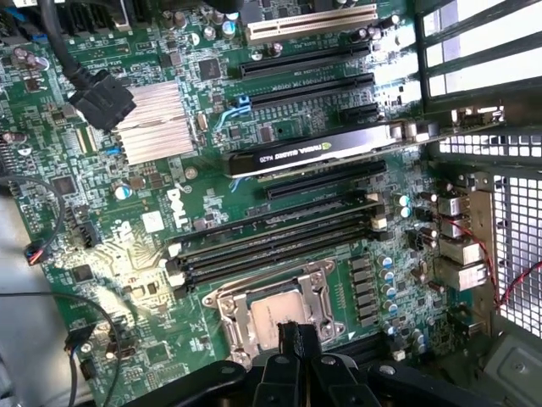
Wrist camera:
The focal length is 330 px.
### Would the cpu take up less of the picture if it were relocated to the black graphics card at x=323, y=152's position?
1) no
2) yes
1

### If you stuck a marker halfway between the black graphics card at x=323, y=152 and the finned heatsink, which side of the marker would the black graphics card at x=323, y=152 be on, right or left?
1) right
2) left
1

### If the picture were mirrored horizontally, on which side of the finned heatsink would the black graphics card at x=323, y=152 show up, left or right?
1) left
2) right
1

### If you swept your eyes up from the bottom edge of the picture, which of the cpu or the black graphics card at x=323, y=152 would you come to first?
1) the black graphics card
2) the cpu
2

